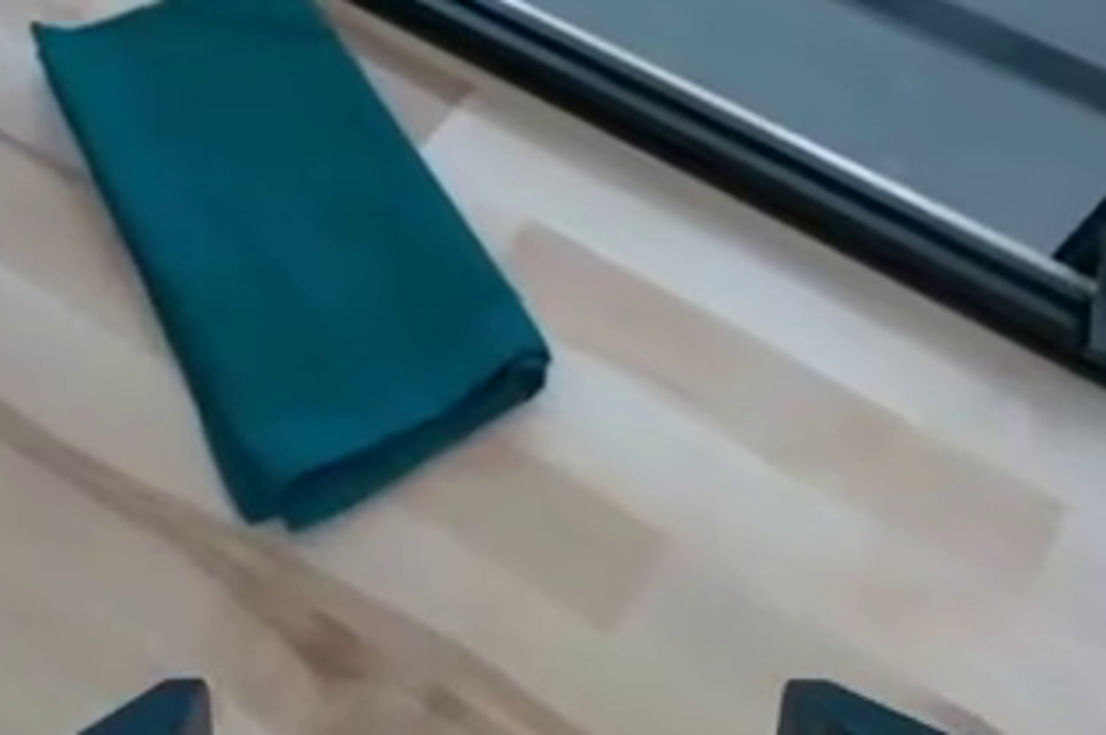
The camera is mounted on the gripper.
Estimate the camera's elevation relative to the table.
~36.5 centimeters
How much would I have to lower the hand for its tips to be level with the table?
~25.7 centimeters
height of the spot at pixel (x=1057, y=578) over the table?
~0.0 centimeters
